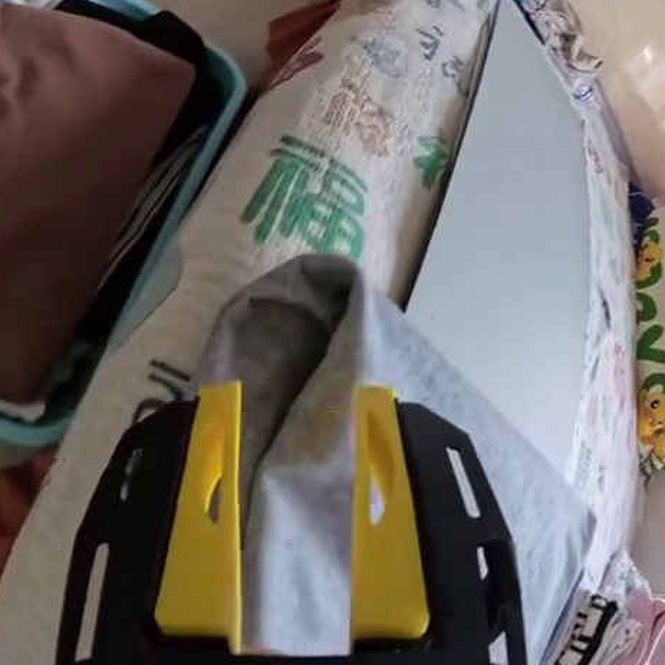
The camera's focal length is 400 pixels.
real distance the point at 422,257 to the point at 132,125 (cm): 32
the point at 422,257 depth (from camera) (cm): 38
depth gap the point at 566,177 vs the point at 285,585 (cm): 61
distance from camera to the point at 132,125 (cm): 36
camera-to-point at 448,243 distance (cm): 39
